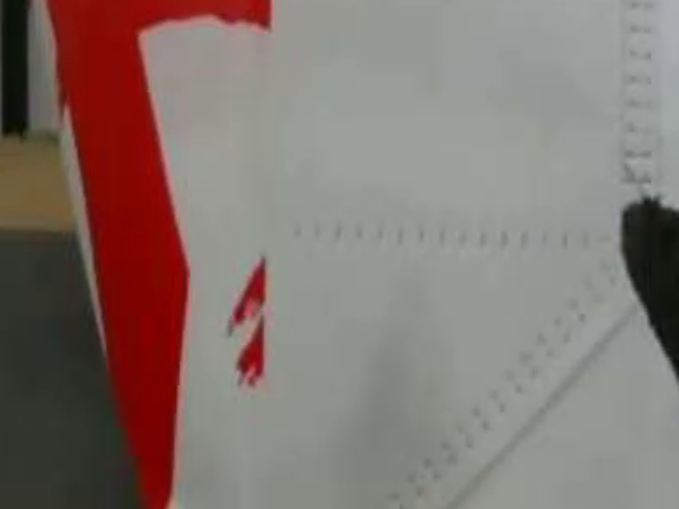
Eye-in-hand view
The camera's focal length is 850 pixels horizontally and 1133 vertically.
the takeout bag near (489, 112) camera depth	20.3 centimetres
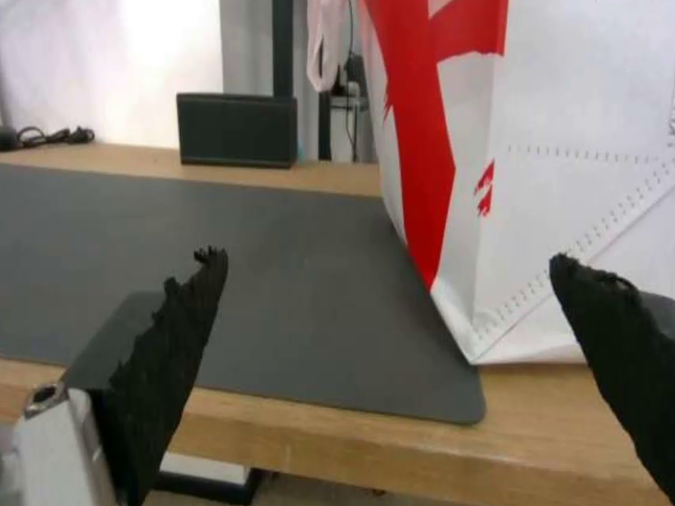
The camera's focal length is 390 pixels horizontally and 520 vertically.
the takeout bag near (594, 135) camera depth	18.9 centimetres
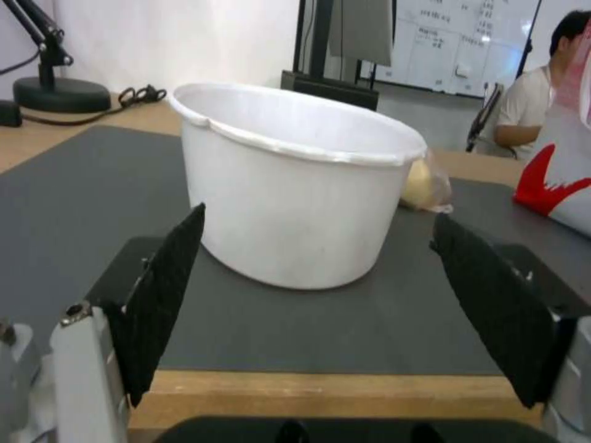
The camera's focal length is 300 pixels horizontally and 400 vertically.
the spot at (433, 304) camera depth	24.4 centimetres
